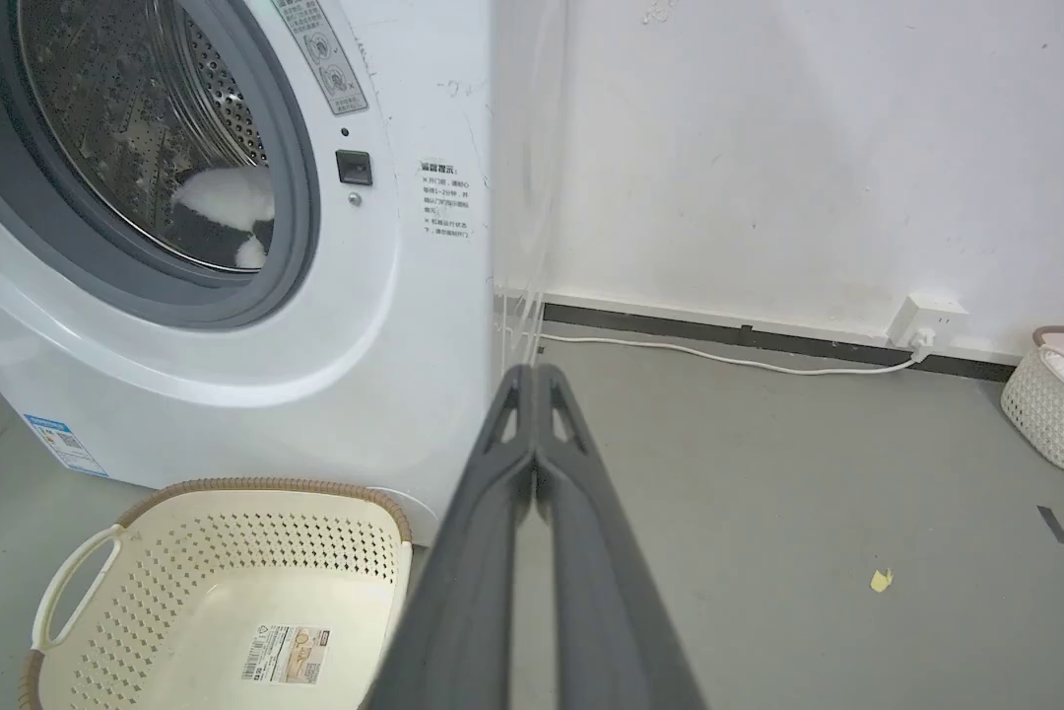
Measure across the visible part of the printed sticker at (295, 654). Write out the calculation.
Physical span ≈ 8.3 cm
Opposite edges: (249, 651), (324, 656)
Span in the image = sqrt((324 - 249)^2 + (656 - 651)^2) = 75 px
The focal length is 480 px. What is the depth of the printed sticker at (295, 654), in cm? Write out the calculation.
Distance = focal length * physical span / span in the image = 480 * 8.3 / 75 = 53.1 cm
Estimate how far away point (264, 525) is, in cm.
53.1
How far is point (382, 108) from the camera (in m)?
0.28
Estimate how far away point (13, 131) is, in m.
0.41
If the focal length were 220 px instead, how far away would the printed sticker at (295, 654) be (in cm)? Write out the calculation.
Distance = focal length * physical span / span in the image = 220 * 8.3 / 75 = 24.3 cm
